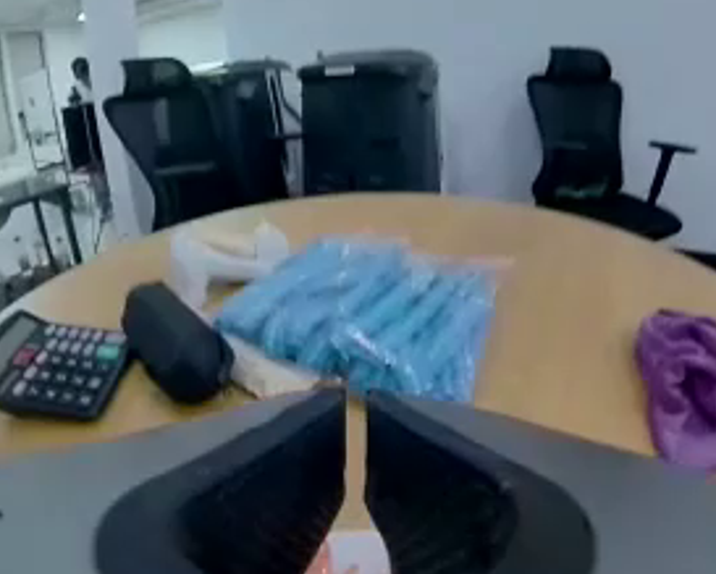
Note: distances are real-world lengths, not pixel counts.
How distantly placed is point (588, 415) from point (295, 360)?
10.01 inches

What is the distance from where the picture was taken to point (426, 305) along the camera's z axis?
0.384 metres

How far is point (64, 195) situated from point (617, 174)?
280.4 centimetres

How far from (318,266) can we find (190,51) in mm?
4285

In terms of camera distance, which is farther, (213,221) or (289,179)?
(289,179)

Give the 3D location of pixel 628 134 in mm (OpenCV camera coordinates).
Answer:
(1373, -708, 1647)

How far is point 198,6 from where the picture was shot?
10.576ft

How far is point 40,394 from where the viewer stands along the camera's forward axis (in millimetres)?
296

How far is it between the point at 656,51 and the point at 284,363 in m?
2.181

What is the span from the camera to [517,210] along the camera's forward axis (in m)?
0.683

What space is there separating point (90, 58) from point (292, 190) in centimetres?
141.6

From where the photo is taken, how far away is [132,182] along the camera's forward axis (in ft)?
6.644

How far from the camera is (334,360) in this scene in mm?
344

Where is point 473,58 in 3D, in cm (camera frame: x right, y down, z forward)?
(59.3, -113.1, 171.8)

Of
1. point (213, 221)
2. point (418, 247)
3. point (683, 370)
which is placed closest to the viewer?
point (683, 370)

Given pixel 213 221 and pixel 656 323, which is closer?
pixel 656 323

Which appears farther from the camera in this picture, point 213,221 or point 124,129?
point 124,129

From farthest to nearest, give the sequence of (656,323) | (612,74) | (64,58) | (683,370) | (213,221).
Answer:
1. (64,58)
2. (612,74)
3. (213,221)
4. (656,323)
5. (683,370)

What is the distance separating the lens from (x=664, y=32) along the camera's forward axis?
4.418 feet

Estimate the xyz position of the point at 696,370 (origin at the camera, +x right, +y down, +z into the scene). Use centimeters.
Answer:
(28.4, 8.5, 28.1)

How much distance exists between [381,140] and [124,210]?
5.343 ft

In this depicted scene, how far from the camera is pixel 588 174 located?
1577 mm

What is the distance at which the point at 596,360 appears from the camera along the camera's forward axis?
35.6cm
